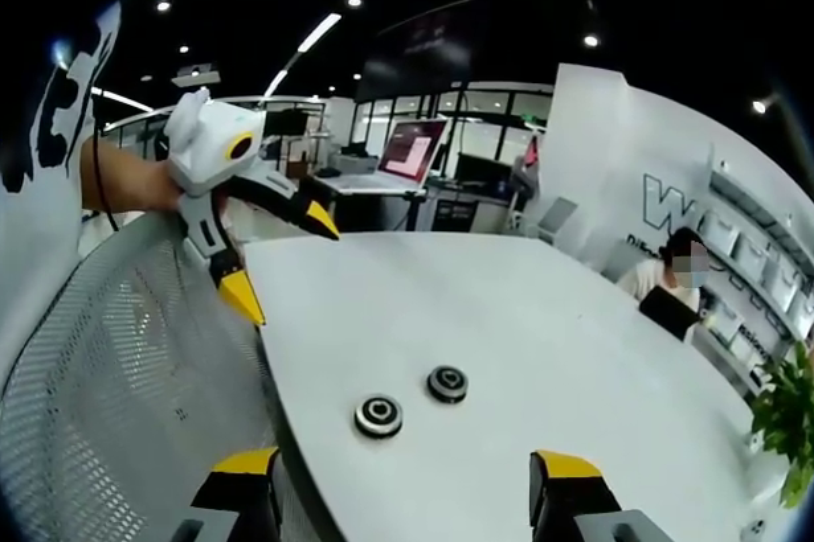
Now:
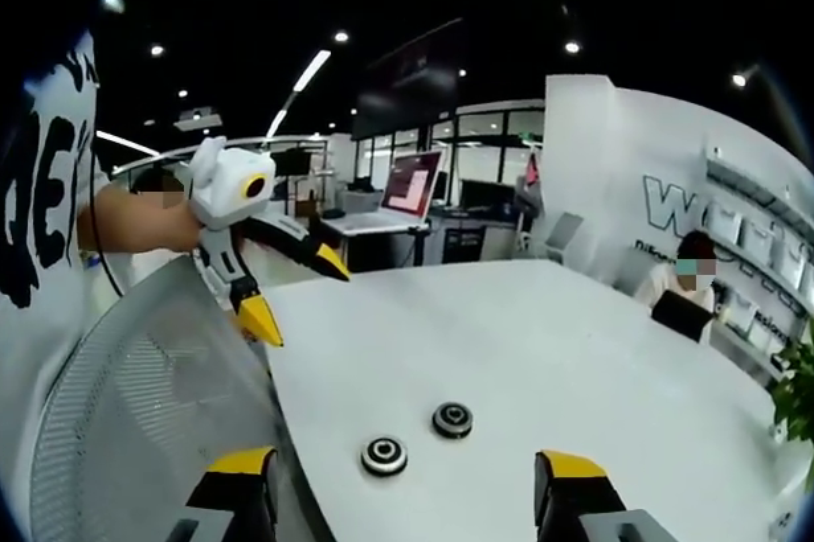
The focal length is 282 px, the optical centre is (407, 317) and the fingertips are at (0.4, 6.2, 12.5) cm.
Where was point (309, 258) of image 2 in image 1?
[297, 217]
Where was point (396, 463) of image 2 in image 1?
[391, 425]
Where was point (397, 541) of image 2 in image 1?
[390, 509]
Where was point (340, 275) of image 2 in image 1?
[330, 234]
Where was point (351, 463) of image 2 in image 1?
[344, 422]
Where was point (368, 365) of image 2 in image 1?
[360, 323]
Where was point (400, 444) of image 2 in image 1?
[396, 405]
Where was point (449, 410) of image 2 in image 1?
[445, 373]
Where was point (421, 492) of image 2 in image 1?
[415, 458]
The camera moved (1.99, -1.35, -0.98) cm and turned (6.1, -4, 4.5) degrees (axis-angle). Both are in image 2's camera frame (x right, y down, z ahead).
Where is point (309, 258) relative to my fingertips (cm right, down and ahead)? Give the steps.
Match in image 1: (297, 217)
Lens distortion: too large to triangulate
Estimated depth ~ 27.0 cm
Right of the camera ~ -10.0 cm
Down from the camera ~ -6.0 cm
Offset = (right, down, depth) - fingertips = (-10.0, -6.0, 27.0) - (0.4, 6.2, 12.5) = (-10.4, -12.2, 14.5) cm
Between the fingers? no
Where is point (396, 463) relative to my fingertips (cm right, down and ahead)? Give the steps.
Match in image 1: (391, 425)
Lens distortion: small
Without the rotation = (391, 425) rotated by (-6.1, 4, -4.5) degrees = (421, 461)
Disparity in x = 421 - 396 = 25 px
Pixels from centre = 421 - 407 = 14 px
Depth = (focal length * move right - pixels from centre * move ahead) / disparity = (282 * 1.99 - 14 * (-0.98)) / 25 = (561.18 - (-13.72)) / 25 = 574.9 / 25 = 23.0 cm
Right of the camera ~ -1.0 cm
Down from the camera ~ 13.2 cm
Offset = (right, down, depth) - fingertips = (-1.0, 13.2, 23.0) - (0.4, 6.2, 12.5) = (-1.4, 7.0, 10.5) cm
Between the fingers? no
